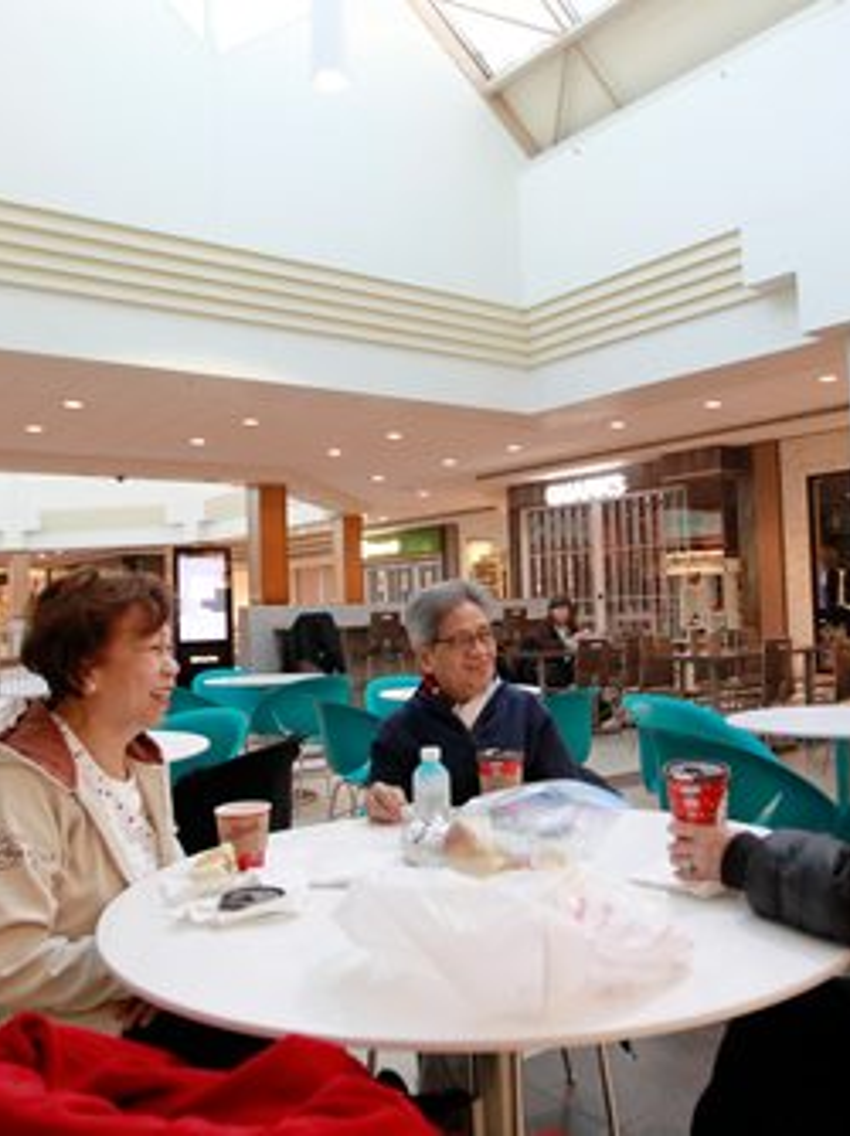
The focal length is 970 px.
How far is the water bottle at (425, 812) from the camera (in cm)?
191.4
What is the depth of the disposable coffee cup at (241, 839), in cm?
170.7
